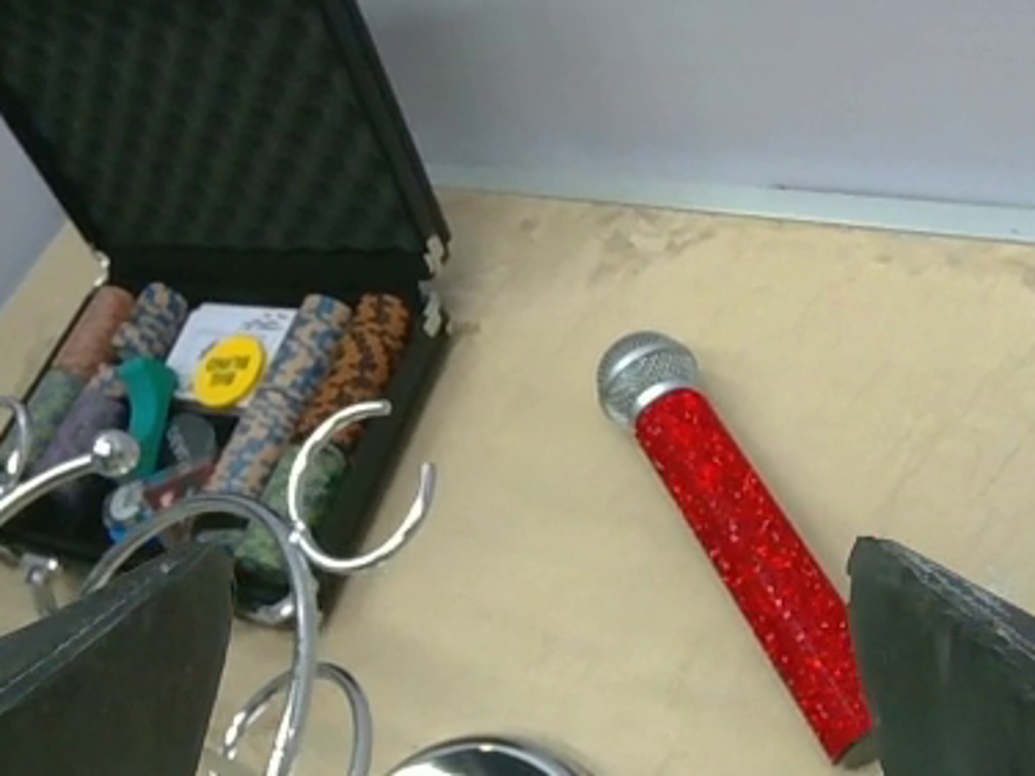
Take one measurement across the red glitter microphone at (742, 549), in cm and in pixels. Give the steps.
Real size ~ 3.7 cm
Endpoints: (716, 567), (788, 521)
Size in pixels = sqrt((788 - 716)**2 + (567 - 521)**2) = 85 px
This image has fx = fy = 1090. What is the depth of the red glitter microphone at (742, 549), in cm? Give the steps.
Distance = focal length * real size / size in pixels = 1090 * 3.7 / 85 = 47.4 cm
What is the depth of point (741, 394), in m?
0.55
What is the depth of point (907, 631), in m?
0.12
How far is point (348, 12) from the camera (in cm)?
53.1
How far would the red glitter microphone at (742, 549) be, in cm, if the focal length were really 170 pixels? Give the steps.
Distance = focal length * real size / size in pixels = 170 * 3.7 / 85 = 7.4 cm
